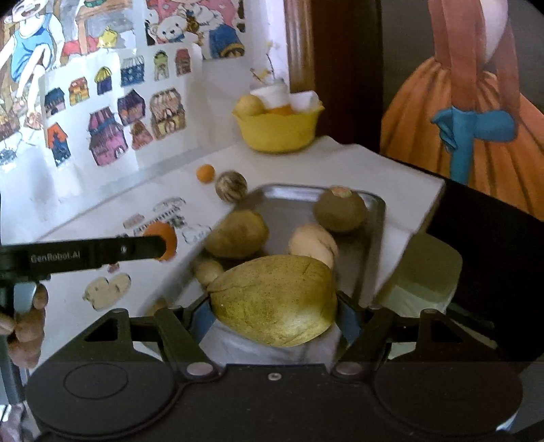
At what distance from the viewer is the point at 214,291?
123 millimetres

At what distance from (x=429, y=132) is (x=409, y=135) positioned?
66mm

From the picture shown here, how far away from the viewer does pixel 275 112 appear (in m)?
0.492

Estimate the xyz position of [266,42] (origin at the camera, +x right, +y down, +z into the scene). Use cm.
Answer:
(-2.1, -50.4, 53.0)

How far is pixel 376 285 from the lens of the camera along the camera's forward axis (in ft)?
0.791

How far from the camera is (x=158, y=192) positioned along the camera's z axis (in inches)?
17.85

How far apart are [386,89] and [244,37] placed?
1.390ft

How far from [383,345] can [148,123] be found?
0.543 meters

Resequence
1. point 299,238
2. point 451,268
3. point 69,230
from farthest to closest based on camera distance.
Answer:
point 451,268
point 69,230
point 299,238

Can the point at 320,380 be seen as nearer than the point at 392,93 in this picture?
Yes

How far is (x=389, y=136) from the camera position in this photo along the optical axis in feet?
2.254

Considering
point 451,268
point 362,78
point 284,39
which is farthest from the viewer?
point 362,78

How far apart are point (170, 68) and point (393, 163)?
515mm

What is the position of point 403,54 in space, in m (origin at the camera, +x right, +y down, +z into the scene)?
(0.354, -0.497, 0.504)

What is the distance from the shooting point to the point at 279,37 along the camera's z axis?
20.30 inches

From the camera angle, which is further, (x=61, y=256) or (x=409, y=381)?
(x=61, y=256)

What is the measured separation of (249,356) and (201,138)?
508mm

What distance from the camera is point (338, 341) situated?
19.3 centimetres

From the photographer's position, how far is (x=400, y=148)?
683 mm

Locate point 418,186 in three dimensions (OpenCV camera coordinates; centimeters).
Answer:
(26.1, -8.7, 40.5)

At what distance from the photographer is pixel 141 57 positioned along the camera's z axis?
36.0 cm

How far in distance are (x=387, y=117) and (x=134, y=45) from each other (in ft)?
2.273
